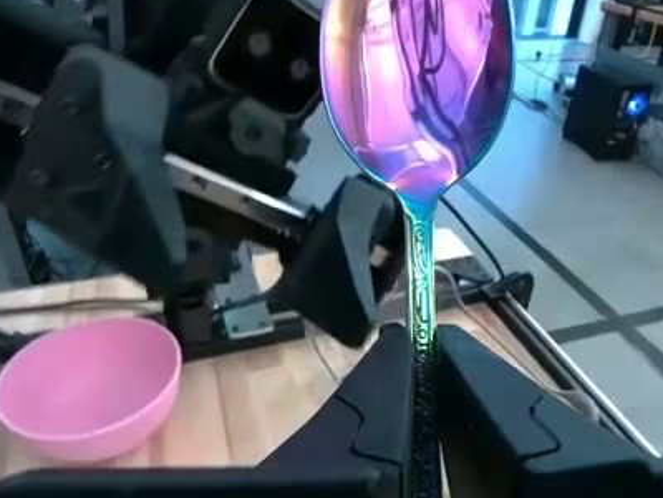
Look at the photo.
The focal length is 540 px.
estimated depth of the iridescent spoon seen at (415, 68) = 114mm
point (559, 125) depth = 3892mm
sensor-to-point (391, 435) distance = 64mm
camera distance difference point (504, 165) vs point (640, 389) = 1536mm
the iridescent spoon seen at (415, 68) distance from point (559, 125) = 4227mm
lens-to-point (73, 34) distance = 175mm
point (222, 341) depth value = 604mm
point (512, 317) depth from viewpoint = 657mm
